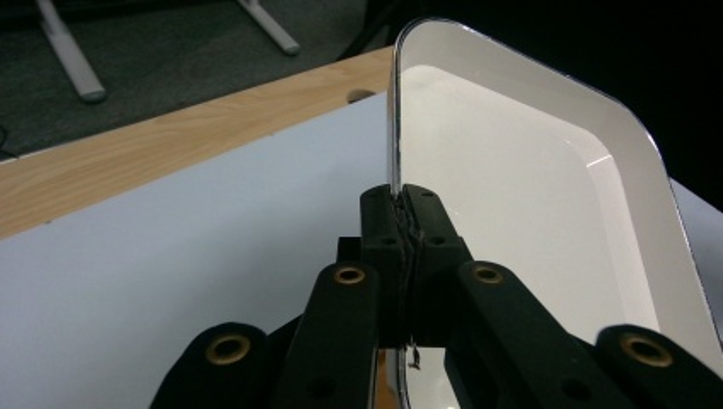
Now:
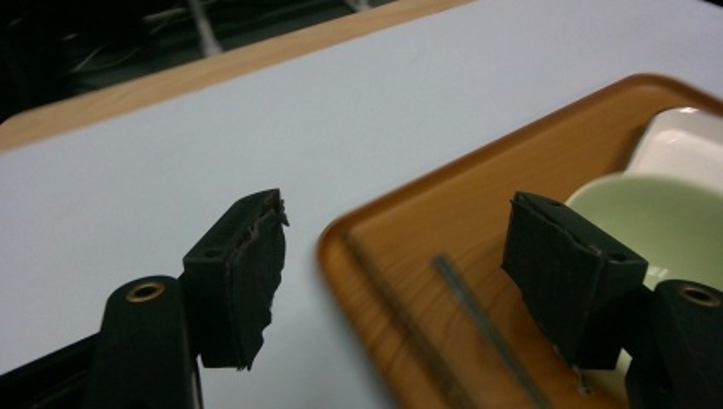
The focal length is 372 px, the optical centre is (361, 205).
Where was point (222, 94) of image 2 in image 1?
[84, 230]
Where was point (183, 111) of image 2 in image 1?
[21, 263]
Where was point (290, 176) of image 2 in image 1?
hidden
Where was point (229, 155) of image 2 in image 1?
[100, 345]
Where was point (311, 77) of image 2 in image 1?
[208, 200]
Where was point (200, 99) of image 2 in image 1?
[49, 239]
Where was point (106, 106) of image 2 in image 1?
out of view
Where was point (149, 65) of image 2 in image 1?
out of view
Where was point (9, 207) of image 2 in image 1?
out of view
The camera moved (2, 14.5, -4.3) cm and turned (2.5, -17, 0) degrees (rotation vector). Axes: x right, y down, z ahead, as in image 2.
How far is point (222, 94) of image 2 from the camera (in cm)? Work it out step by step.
In image 1: (84, 230)
Lens distortion: small
Without the rotation = (84, 230) rotated by (-2.5, 17, 0) degrees = (227, 242)
Disparity in y = 242 - 94 = 148 px
Pixels from centre = 242 - 205 = 37 px
Depth = (focal length * move down - pixels from centre * move ahead) / disparity = (372 * 14.5 - 37 * (-4.3)) / 148 = (5394 - (-159.1)) / 148 = 5553.1 / 148 = 37.5 cm
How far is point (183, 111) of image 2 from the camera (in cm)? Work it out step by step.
In image 1: (21, 263)
Lens distortion: small
Without the rotation = (21, 263) rotated by (-2.5, 17, 0) degrees = (183, 268)
Disparity in y = 268 - 111 = 157 px
Pixels from centre = 268 - 205 = 63 px
Depth = (focal length * move down - pixels from centre * move ahead) / disparity = (372 * 14.5 - 63 * (-4.3)) / 157 = (5394 - (-270.9)) / 157 = 5664.9 / 157 = 36.1 cm
